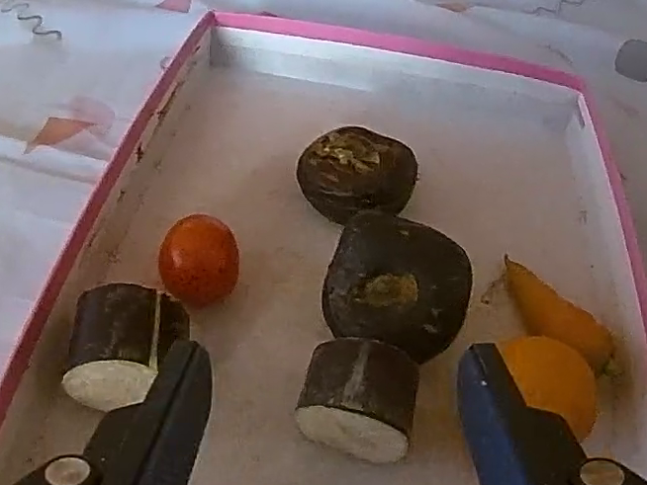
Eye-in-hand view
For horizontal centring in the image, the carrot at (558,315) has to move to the left.
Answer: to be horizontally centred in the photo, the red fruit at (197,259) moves right.
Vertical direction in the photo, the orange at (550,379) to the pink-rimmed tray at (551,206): up.
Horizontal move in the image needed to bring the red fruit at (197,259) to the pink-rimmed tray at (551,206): right.
